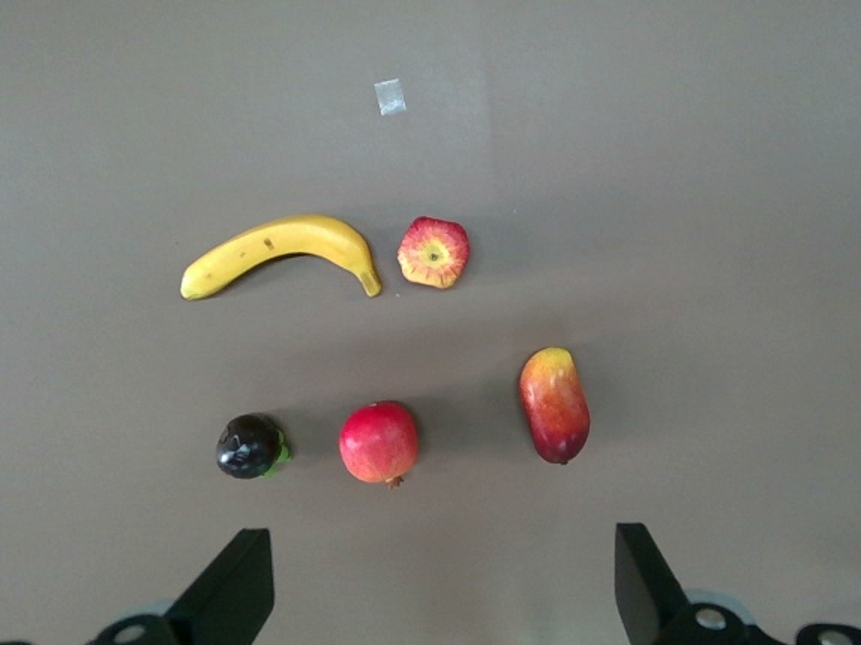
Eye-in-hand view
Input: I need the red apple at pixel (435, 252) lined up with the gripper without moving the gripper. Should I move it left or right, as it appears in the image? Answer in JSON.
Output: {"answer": "right"}
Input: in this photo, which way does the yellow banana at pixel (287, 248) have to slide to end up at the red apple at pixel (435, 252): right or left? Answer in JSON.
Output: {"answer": "right"}
